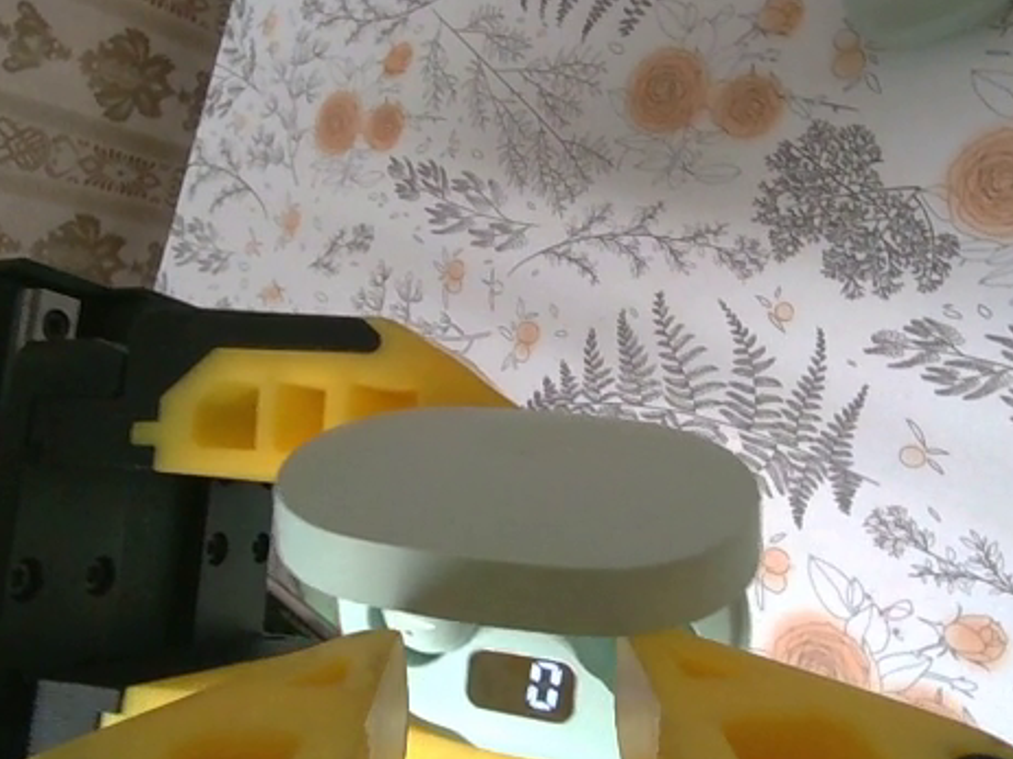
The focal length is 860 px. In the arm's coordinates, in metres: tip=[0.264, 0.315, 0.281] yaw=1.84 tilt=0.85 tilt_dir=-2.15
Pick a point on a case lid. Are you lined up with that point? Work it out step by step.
Case lid: pixel (541, 521)
Going straight down, the gripper lands at: (951, 532)
Gap right in the image ≈ 0.005 m (measured in the arm's xy plane; from this camera angle, the point appears left of the landing spot)
Gap up in the image ≈ 0.015 m
Image right, in the arm's axes = (cos(yaw), sin(yaw)) = (cos(1.84), sin(1.84)) = (-0.266, 0.964)
Image up, in the arm's axes = (-sin(yaw), cos(yaw)) = (-0.964, -0.266)
Move = gap right × image right + gap up × image up = 0.005 × (-0.266, 0.964) + 0.015 × (-0.964, -0.266) = (-0.016, 0.001) m
New position = tip + move = (0.264, 0.315) + (-0.016, 0.001) = (0.248, 0.316) m
Distance to move = √((-0.016)² + 0.001²) = 0.016 m
Lined up (within 0.02 m)? 0.016 < 0.02, so yes
